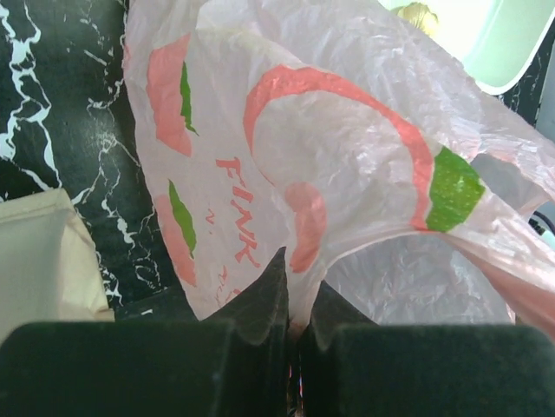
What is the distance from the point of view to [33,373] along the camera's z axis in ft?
0.10

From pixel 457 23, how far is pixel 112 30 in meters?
0.40

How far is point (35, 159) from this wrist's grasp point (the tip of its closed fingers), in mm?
265

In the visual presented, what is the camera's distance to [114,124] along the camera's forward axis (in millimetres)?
329

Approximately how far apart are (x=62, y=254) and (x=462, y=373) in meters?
0.28

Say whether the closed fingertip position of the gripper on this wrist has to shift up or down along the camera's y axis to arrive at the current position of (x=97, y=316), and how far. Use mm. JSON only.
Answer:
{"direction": "down", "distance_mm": 86}

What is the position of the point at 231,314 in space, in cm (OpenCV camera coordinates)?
(-1.0, 2.3, 8.3)

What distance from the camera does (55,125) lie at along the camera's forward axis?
0.31 metres

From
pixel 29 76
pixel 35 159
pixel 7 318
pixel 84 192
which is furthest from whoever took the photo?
pixel 84 192

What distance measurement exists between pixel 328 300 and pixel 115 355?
0.215 ft

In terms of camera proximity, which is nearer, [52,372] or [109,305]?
[52,372]

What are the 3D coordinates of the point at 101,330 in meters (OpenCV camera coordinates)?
(-0.016, 0.011, 0.034)

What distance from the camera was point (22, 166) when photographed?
0.31 meters

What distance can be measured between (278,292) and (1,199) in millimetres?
311

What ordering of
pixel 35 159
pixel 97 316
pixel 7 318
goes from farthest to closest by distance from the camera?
1. pixel 97 316
2. pixel 35 159
3. pixel 7 318

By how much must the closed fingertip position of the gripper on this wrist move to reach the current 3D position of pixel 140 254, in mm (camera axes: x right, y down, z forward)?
(-145, 28, 239)

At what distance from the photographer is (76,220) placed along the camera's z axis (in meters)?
0.33

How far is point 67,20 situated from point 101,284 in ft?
0.76

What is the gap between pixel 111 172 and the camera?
343mm

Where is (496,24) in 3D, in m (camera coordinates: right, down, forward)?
(0.286, -0.240, 0.470)

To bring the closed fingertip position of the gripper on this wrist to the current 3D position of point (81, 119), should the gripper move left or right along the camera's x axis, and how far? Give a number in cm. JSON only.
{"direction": "left", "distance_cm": 16.6}

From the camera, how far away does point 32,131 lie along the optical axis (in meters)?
0.30

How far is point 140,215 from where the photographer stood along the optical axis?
14.65 inches

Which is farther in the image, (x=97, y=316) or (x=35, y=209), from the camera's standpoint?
(x=97, y=316)

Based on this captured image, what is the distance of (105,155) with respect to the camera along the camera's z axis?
1.100 feet

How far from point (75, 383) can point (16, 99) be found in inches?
12.96
